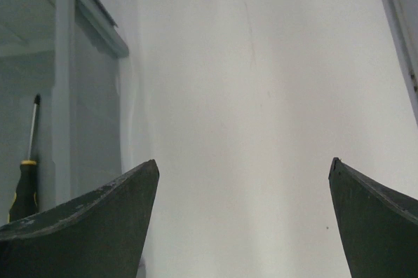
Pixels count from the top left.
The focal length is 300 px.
Measured left/right from the fingertips, the screwdriver near (x=25, y=186) sits 29.0 cm left.
Along where the gripper points, the separation between its tips and the screwdriver near (x=25, y=186) is 11.4 cm.
